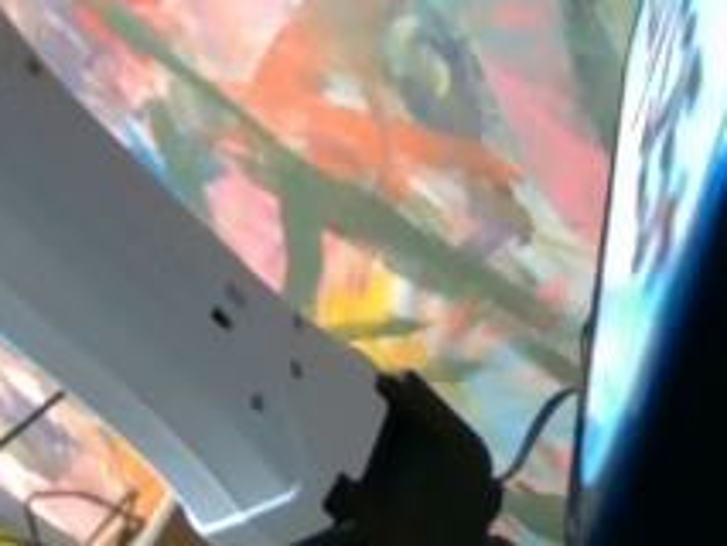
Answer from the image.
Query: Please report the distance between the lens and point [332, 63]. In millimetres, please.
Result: 1037 millimetres
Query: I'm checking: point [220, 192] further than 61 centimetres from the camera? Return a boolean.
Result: true
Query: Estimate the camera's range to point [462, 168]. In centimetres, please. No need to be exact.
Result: 107 centimetres
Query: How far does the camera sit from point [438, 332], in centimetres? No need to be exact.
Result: 124 centimetres
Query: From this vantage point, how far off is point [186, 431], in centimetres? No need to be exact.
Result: 35 centimetres
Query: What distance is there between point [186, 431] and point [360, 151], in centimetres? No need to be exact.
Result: 77 centimetres
